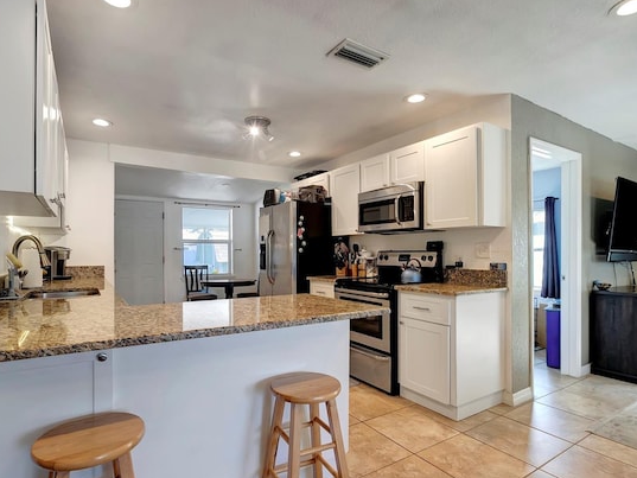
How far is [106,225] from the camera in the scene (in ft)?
11.8

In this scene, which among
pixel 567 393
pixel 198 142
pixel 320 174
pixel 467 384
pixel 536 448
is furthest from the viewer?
pixel 320 174

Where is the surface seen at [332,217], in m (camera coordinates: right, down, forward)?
(0.16, -0.26, 4.26)

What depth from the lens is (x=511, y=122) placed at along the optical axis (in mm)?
2841

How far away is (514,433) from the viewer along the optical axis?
2.41m

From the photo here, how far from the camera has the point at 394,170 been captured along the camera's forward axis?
341 cm

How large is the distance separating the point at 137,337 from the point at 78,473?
0.55m

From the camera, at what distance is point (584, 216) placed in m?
3.61

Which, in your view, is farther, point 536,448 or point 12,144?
point 536,448

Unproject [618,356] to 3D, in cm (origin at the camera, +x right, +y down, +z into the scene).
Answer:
(284, 112, 351)

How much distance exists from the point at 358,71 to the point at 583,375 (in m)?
3.55

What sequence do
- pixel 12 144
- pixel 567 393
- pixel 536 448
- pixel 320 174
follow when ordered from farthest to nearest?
pixel 320 174 > pixel 567 393 > pixel 536 448 > pixel 12 144

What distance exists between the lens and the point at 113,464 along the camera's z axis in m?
1.10

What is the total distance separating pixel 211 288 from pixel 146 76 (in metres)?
5.21

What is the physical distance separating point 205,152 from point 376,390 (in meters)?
3.16

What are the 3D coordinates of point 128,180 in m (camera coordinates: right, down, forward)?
(-2.85, -0.87, 5.15)

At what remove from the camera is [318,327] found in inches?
67.3

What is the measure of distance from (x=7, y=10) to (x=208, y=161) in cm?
324

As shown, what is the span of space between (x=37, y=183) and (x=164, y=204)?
585 cm

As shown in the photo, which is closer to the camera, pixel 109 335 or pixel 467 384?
pixel 109 335

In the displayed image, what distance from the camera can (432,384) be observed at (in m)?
2.71

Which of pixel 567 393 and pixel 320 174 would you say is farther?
pixel 320 174

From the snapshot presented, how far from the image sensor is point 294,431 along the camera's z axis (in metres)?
1.39
